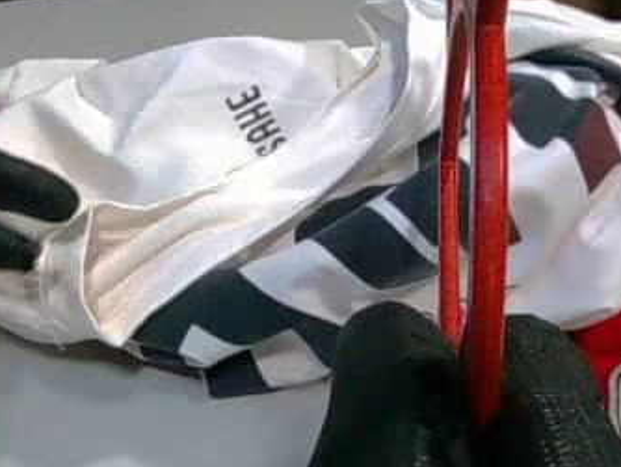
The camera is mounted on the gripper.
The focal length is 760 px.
How far off is the spot at pixel (352, 140) from whoever took this picture? Roughly is fine. ~34 centimetres
What's the 3D distance the spot at pixel (235, 402) to the spot at pixel (257, 309)? Roughly is fine. ~6 centimetres
How far does the spot at pixel (101, 265) lie from the point of view of this shot? Roughly is fine. ~30 centimetres
